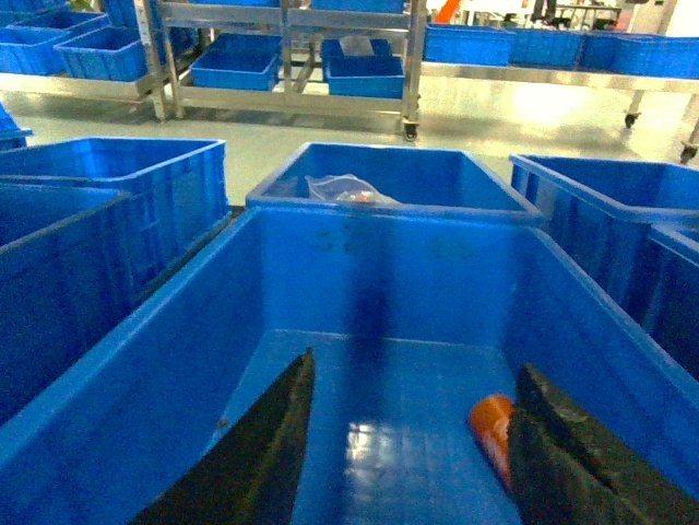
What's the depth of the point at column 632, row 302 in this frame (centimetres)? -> 52.9 centimetres, roughly.
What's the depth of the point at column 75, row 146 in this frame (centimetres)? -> 89.2 centimetres, roughly.
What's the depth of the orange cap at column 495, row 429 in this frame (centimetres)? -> 36.5 centimetres, roughly.
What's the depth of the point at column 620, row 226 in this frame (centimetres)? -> 52.4 centimetres, roughly.
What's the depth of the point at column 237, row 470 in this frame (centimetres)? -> 6.6 centimetres, roughly.
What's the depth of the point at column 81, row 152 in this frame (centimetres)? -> 90.9 centimetres, roughly.
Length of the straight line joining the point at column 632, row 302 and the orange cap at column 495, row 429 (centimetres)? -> Looks like 28.9 centimetres.
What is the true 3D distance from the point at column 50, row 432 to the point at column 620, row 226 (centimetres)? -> The distance is about 57.3 centimetres.
